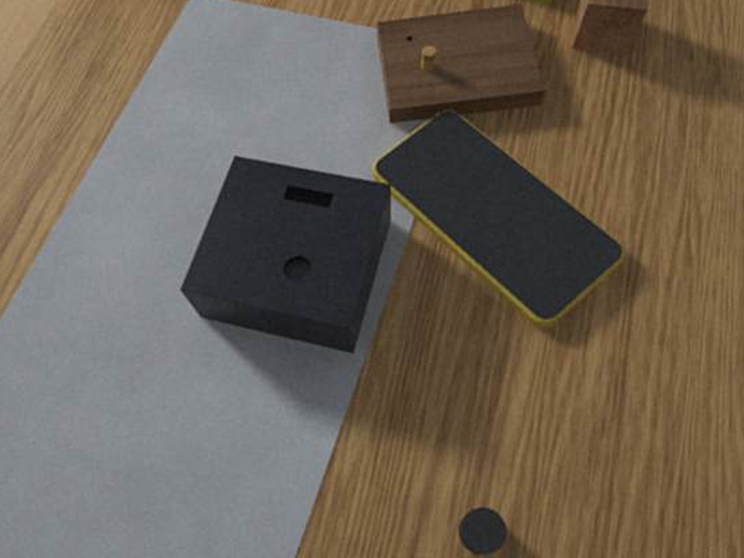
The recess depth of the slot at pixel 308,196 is 0.3 in.
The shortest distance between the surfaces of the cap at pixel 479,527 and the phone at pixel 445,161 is 4.2 in.
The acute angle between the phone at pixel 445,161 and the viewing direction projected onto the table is 39 degrees.
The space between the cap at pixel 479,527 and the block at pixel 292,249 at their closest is 4.1 in.
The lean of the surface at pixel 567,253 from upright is 90 degrees.
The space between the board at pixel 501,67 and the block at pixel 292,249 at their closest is 2.9 in.
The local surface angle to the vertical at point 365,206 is 90 degrees.
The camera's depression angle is 64 degrees.
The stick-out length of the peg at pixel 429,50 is 0.5 in.
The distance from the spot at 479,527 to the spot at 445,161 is 8.6 in.
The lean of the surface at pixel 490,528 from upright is 90 degrees.
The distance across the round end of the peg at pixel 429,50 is 0.3 in.
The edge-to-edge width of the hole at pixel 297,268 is 0.6 in.
